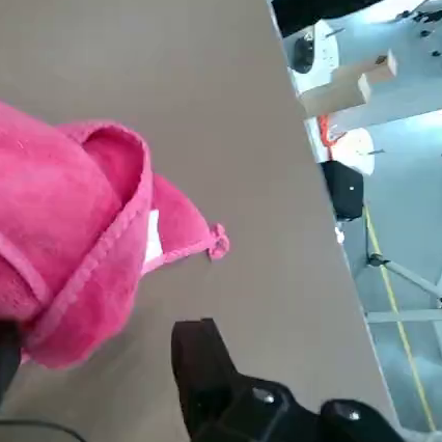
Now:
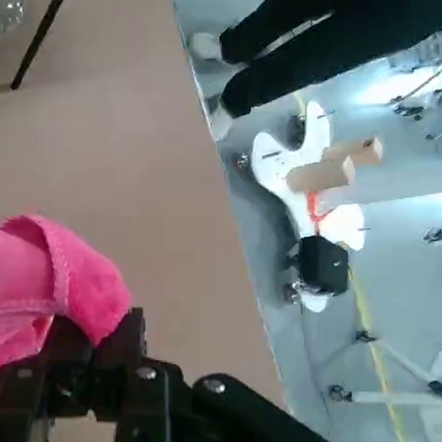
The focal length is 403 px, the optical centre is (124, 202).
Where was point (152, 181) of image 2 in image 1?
[214, 60]
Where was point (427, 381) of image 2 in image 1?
[439, 297]
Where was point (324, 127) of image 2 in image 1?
[332, 46]
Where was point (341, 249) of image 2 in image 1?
[357, 173]
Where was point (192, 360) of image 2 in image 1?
[273, 274]
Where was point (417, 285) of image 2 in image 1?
[424, 207]
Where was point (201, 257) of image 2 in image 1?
[273, 156]
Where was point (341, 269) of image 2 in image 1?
[357, 193]
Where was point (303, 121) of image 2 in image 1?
[311, 42]
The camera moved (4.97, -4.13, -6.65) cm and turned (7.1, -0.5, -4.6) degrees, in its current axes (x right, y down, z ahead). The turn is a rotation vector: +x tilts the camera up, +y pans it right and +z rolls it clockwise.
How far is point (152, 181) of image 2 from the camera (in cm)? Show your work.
In image 1: (214, 60)
Lens distortion: small
Corrected for the turn = (214, 60) rotated by (-7.1, 0.5, 4.6) degrees = (223, 121)
Parallax in x = 223 - 152 = 71 px
Pixels from centre = 223 - 124 = 99 px
Depth = (focal length * move right - pixels from centre * move ahead) / parallax = (403 * 4.97 - 99 * (-6.65)) / 71 = (2002.91 - (-658.35)) / 71 = 2661.26 / 71 = 37.5 cm
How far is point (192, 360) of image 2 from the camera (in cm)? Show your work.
In image 1: (273, 274)
Lens distortion: small
Corrected for the turn = (273, 274) rotated by (-7.1, 0.5, 4.6) degrees = (273, 340)
Parallax in x = 273 - 192 = 81 px
Pixels from centre = 273 - 124 = 149 px
Depth = (focal length * move right - pixels from centre * move ahead) / parallax = (403 * 4.97 - 149 * (-6.65)) / 81 = (2002.91 - (-990.85)) / 81 = 2993.76 / 81 = 37.0 cm
